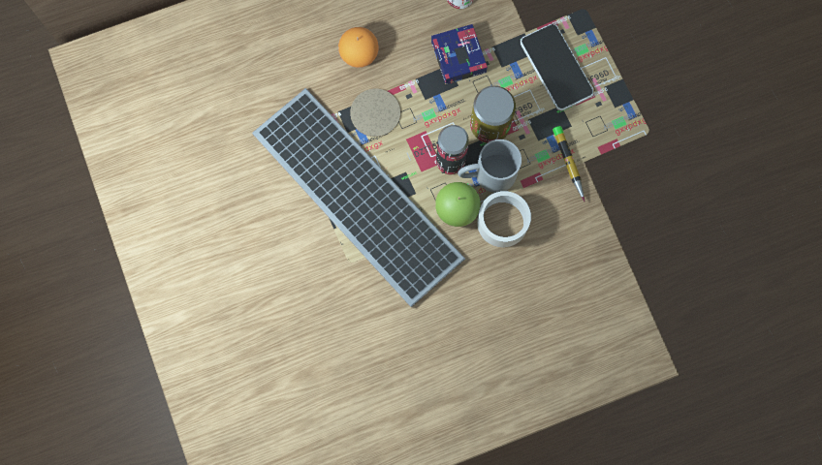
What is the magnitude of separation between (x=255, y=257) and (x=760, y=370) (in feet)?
4.57

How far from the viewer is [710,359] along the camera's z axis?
268.2 cm

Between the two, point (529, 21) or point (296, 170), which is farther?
point (529, 21)

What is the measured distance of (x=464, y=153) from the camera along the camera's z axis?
1874 mm

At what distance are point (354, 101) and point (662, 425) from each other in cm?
120.4

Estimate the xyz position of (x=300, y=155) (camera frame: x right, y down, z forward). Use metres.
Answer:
(-0.200, -0.140, 1.963)

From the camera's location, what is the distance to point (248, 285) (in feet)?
6.32

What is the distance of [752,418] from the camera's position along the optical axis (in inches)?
104.35

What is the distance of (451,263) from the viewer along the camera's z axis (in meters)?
1.92

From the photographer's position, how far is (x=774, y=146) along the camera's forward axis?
9.210 ft

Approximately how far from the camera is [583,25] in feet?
6.69

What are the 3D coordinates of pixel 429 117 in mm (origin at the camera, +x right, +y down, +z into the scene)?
(35, -212, 1997)

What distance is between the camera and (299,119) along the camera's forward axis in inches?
77.90

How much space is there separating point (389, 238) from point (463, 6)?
1.540 ft

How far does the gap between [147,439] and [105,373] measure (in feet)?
0.65

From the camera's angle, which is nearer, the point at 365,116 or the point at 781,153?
the point at 365,116

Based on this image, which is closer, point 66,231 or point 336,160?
point 336,160
